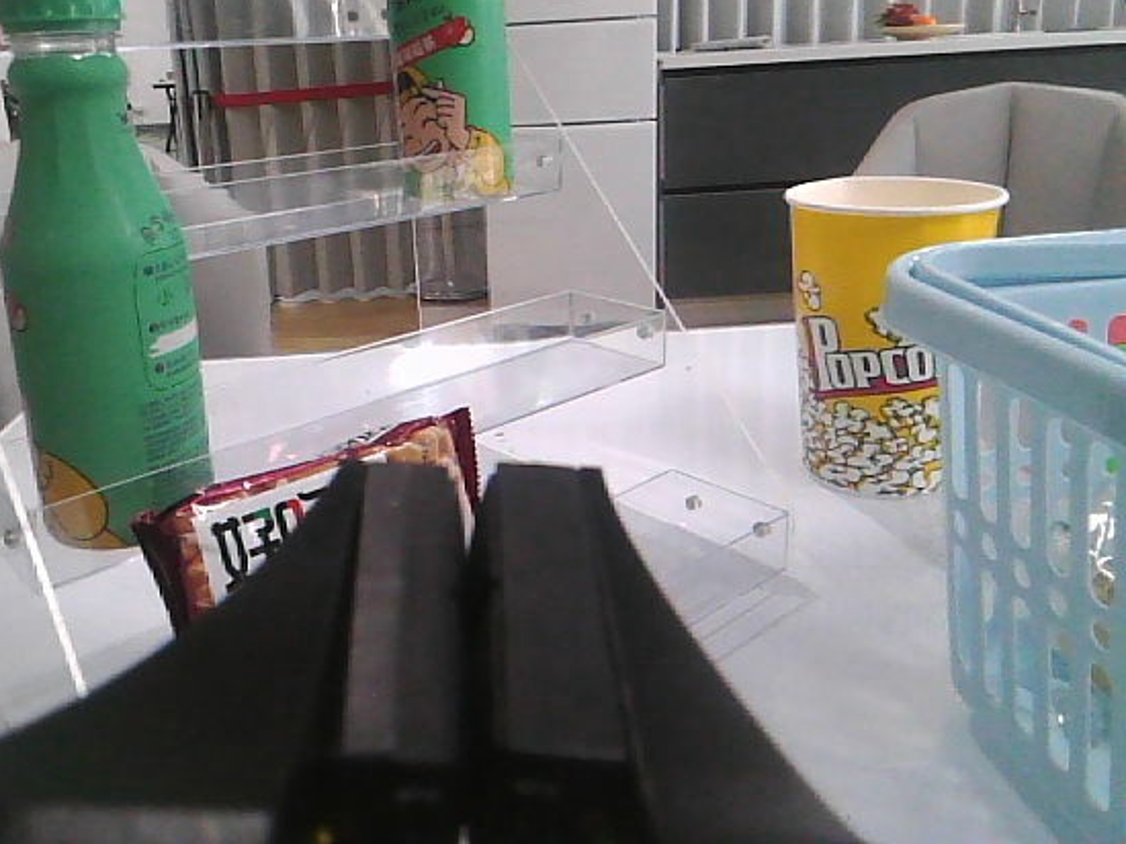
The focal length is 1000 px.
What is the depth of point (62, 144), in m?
0.351
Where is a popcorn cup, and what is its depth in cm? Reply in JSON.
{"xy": [881, 363], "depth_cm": 57.6}
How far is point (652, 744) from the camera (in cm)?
6.9
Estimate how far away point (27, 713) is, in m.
0.449
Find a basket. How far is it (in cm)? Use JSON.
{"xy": [1022, 476], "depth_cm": 34.0}
